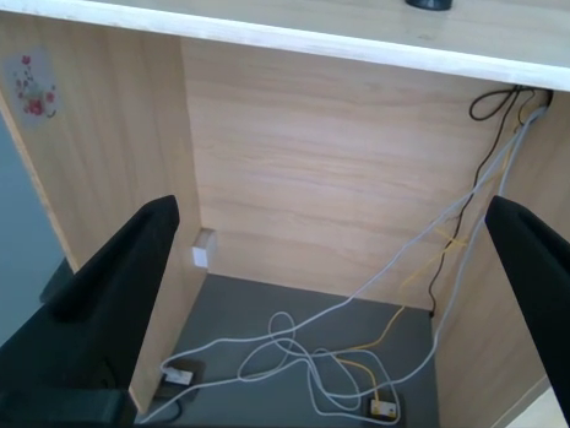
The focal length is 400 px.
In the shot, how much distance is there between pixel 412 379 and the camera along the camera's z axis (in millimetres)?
1103

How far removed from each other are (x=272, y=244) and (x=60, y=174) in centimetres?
69.9

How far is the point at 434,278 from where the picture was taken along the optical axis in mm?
1166

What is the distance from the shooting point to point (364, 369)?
1.12 meters

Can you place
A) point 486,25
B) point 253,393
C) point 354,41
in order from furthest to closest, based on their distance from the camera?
point 253,393 > point 486,25 > point 354,41

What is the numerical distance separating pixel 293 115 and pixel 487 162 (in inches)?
17.42

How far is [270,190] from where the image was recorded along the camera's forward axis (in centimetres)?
106.0

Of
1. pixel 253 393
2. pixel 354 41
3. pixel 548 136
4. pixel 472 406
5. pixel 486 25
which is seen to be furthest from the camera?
pixel 253 393

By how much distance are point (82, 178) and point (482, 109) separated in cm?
75.5

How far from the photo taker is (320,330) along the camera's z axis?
46.91 inches

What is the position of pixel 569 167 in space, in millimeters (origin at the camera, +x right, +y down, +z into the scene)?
(471, -77, 662)

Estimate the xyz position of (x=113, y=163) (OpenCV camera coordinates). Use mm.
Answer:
(-272, -79, 674)

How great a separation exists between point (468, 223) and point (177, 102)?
73.4 cm

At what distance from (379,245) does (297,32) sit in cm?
87.4

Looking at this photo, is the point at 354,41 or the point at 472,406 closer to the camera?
the point at 354,41

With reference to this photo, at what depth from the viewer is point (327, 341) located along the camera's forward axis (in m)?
1.17

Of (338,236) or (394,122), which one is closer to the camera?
(394,122)

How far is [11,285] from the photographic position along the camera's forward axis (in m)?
1.33

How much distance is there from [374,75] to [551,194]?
1.304ft

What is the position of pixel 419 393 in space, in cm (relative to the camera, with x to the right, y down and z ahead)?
(36.2, 48.1, 107.9)

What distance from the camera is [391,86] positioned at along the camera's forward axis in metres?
0.84

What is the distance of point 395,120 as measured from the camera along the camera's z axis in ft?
2.90
